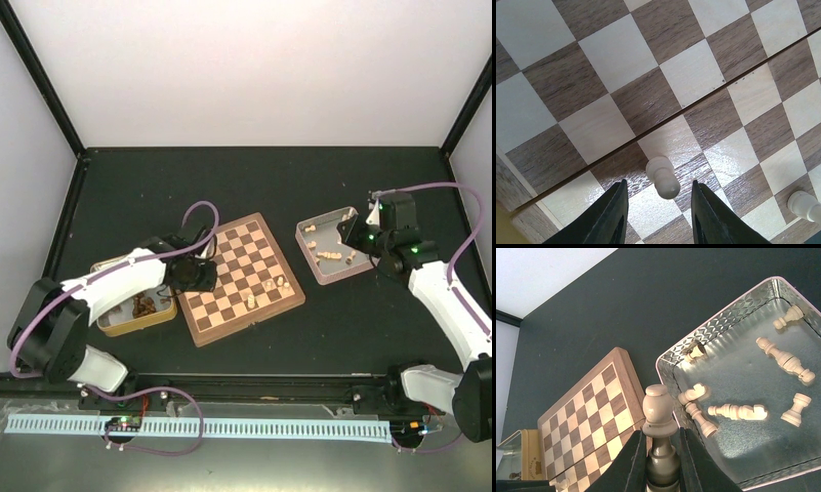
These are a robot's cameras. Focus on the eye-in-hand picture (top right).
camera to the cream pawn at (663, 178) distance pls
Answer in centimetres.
I'd say 9.8 centimetres.
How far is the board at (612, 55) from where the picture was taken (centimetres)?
10.4 centimetres or so.
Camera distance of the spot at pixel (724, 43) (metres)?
I'd say 0.115 metres.
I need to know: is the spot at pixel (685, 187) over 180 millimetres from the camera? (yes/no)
No
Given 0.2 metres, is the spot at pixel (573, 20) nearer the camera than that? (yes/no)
Yes
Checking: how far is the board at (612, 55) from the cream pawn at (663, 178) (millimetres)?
That's roughly 68 millimetres.
